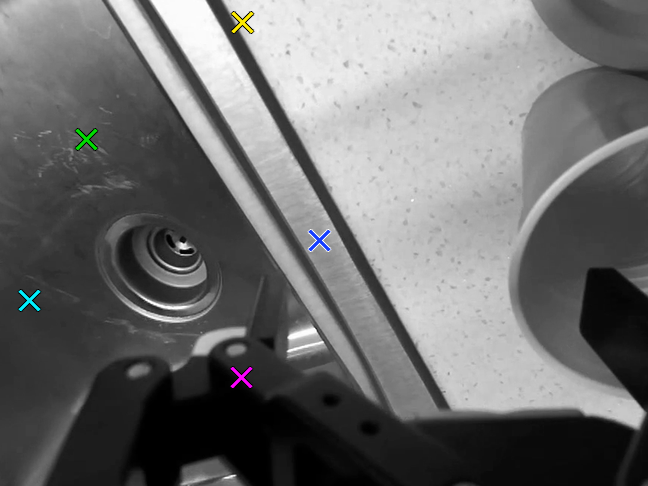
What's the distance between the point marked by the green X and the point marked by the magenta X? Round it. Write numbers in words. Thirty-nine centimetres
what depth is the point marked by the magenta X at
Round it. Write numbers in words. Ten centimetres
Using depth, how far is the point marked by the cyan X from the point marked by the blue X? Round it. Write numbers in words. Thirty-seven centimetres
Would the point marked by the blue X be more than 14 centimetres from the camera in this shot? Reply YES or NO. YES
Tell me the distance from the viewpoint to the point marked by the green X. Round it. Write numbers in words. Forty-four centimetres
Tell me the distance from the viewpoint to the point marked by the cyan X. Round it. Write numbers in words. Fifty-four centimetres
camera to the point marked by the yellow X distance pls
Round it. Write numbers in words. Twenty-five centimetres
